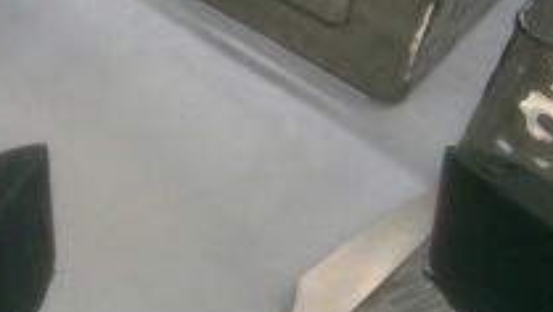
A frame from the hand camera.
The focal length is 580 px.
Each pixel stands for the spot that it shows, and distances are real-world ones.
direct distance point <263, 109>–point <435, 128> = 8.1 centimetres.
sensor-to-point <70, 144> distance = 26.2 centimetres.
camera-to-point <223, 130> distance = 27.4 centimetres.
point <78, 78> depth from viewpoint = 28.8 centimetres.
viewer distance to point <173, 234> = 23.9 centimetres.
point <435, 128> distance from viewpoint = 28.6 centimetres.
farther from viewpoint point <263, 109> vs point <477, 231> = Point <263, 109>.
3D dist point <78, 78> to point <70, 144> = 4.4 centimetres.
